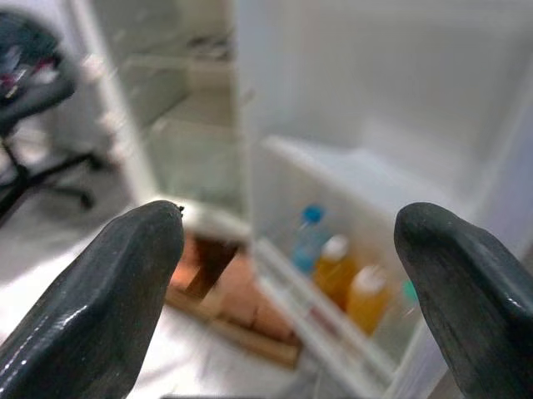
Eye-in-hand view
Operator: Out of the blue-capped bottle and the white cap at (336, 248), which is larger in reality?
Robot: the blue-capped bottle
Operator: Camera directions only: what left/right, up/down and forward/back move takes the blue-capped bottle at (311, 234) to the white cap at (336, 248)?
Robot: right by 30 mm, down by 17 mm, back by 44 mm
